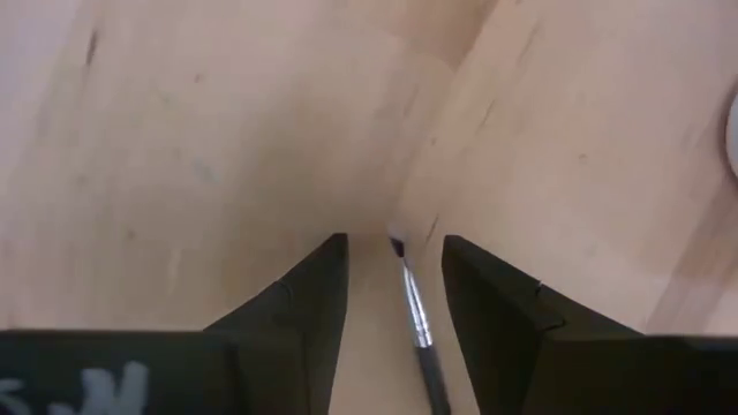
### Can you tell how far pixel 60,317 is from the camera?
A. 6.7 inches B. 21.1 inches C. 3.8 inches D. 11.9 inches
C

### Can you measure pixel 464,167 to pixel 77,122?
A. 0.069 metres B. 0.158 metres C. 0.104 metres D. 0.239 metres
C

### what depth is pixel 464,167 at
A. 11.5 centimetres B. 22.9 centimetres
A

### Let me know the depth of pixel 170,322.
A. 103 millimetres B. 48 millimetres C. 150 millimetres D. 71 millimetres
A

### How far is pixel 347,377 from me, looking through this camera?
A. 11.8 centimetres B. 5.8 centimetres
A

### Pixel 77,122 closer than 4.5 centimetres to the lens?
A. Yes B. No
B

